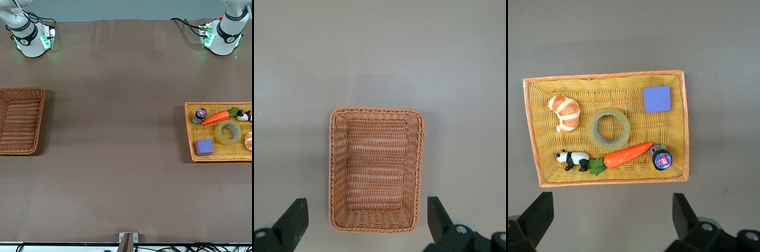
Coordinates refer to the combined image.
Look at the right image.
Question: Along the gripper's forward direction, how far do the fingertips have left to the tray at <614, 180>? Reply in plain English.
Answer: 35.6 cm ahead.

